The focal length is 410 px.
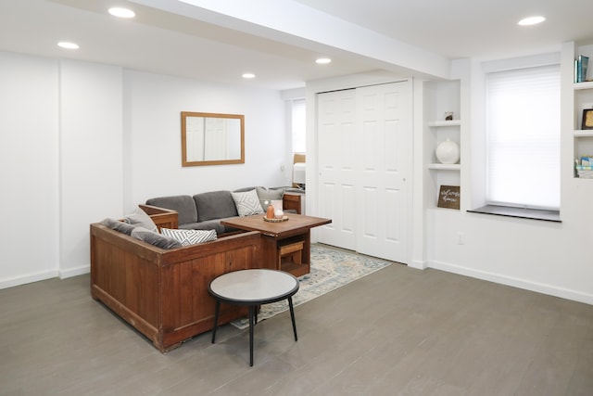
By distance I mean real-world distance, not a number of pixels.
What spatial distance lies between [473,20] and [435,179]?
2116 millimetres

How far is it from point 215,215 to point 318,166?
1.56m

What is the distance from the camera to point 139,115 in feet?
16.6

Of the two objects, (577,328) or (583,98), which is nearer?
(577,328)

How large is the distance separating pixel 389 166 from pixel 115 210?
323cm

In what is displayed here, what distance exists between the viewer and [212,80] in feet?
18.4

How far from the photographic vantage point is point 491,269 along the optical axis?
4.25 metres

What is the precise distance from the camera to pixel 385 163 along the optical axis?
16.2 feet

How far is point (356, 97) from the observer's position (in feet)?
17.0

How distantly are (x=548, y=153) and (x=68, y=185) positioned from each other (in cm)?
497

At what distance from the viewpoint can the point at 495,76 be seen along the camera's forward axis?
443cm

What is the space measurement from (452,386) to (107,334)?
241cm

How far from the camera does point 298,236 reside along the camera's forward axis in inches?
177

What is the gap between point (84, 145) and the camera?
4.46 meters

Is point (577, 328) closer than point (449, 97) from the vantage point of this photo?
Yes

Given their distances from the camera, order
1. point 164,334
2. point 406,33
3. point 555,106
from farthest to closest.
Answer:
point 555,106, point 406,33, point 164,334

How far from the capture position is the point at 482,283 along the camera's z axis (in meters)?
4.18

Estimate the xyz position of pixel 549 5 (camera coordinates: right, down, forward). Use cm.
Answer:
(167, -127, 272)

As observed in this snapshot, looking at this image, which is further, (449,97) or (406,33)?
(449,97)

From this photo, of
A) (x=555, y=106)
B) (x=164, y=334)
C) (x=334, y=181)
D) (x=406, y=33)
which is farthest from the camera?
(x=334, y=181)

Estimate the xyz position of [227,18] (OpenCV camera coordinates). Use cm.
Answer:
(-39, -101, 233)

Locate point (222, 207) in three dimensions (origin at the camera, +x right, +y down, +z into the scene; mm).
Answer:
(-1000, 126, 5613)

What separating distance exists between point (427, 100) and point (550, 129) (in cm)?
124
